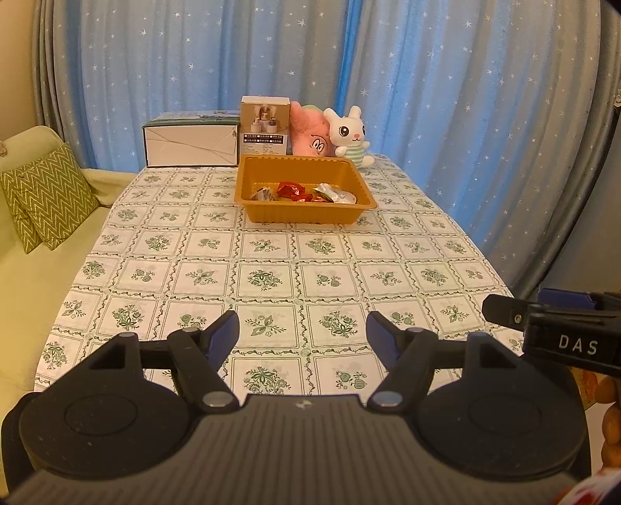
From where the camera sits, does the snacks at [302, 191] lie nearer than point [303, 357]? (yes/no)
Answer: no
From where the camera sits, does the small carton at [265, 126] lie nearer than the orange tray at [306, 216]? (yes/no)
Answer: no
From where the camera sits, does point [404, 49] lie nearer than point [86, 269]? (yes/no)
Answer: no
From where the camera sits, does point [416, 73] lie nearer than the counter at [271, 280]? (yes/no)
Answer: no
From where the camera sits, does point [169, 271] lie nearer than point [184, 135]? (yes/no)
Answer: yes
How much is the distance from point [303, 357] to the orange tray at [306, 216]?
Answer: ~29.7 cm
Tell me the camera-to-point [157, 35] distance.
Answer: ~80.8 cm
